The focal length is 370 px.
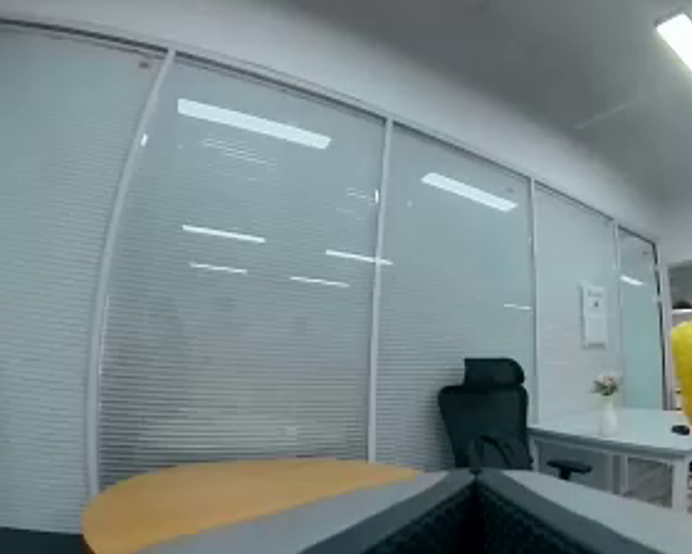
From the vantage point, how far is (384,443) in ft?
5.130

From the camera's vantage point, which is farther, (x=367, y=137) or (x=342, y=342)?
(x=367, y=137)

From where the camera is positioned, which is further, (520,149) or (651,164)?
(651,164)

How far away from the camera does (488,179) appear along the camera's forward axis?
2.081 m

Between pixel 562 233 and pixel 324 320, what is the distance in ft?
5.690

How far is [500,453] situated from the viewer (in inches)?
55.92

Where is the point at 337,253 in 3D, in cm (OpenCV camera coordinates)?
(-4.0, -10.3, 168.1)

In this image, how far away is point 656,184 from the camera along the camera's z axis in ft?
9.782

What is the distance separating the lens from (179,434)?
1.351 m

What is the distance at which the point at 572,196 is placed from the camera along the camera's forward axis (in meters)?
2.335

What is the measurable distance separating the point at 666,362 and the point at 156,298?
12.399 ft

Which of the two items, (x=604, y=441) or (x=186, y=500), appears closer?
(x=186, y=500)

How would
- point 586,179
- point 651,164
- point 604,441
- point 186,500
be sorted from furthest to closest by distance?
point 651,164
point 586,179
point 604,441
point 186,500

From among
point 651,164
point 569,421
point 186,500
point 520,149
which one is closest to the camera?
point 186,500

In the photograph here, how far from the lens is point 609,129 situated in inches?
108.64

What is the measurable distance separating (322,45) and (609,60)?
224.1 centimetres

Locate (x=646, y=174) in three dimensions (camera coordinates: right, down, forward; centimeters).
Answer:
(300.4, -113.9, 294.2)

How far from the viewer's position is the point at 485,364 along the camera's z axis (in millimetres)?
1630

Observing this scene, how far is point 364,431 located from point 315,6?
219.6 centimetres

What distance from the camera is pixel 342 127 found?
181.1cm

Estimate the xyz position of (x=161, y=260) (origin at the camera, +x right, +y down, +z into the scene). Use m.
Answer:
(-0.699, -0.062, 1.449)

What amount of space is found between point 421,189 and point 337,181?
0.450m

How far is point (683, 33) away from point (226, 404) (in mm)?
2822
